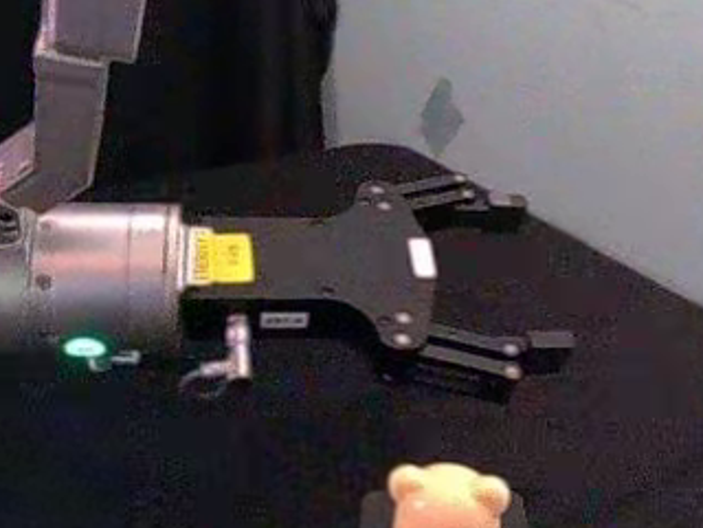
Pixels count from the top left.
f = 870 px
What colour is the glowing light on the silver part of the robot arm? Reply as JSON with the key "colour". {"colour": "green"}
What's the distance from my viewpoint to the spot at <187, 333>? 336 mm
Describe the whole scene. A silver robot arm with a black two-fingered gripper reaches in from the left over a black surface. A tan bear-shaped object peeks up at the bottom of the view. Behind the arm there is a pale grey area on the right and a dark area on the left.
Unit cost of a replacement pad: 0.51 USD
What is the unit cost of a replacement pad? 0.51 USD
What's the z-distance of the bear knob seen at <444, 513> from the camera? 136 mm
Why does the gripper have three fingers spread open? The gripper has only two fingers, not three.
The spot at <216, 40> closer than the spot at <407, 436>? no
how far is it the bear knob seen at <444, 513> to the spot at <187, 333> 214 mm
